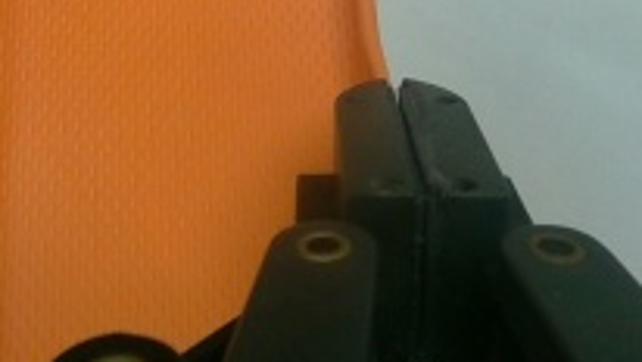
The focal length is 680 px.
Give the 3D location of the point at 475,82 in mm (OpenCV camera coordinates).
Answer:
(58, -37, 251)

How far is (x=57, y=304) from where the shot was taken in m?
0.133

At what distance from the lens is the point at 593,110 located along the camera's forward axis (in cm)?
24.0

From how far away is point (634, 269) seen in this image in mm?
214

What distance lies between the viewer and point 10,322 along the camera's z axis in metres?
0.133

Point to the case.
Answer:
(154,73)

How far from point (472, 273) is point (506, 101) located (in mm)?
178

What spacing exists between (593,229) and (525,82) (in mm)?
60

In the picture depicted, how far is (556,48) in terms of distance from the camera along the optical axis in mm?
253

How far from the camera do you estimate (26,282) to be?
0.135 m

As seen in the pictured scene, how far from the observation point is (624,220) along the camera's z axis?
22.1 centimetres

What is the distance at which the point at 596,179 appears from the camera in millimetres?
229

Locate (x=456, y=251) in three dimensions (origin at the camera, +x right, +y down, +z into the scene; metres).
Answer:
(0.016, 0.008, 0.079)
